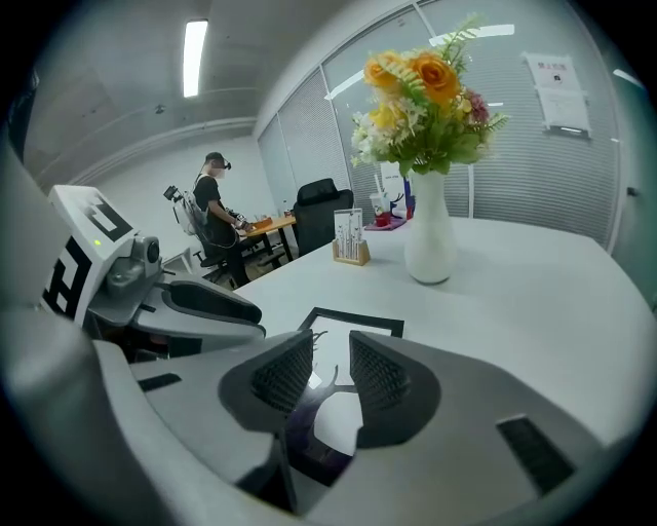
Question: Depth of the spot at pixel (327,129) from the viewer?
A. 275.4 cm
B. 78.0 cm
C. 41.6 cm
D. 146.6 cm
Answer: D

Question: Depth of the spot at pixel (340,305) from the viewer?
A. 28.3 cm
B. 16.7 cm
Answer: A

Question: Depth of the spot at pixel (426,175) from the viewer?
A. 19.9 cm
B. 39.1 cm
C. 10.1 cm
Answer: A

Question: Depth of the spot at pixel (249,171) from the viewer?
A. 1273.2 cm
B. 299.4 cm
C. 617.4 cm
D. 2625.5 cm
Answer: B

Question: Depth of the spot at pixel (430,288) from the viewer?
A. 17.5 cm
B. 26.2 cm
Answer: B

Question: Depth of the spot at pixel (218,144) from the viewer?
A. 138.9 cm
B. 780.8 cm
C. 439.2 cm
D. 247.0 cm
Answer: D

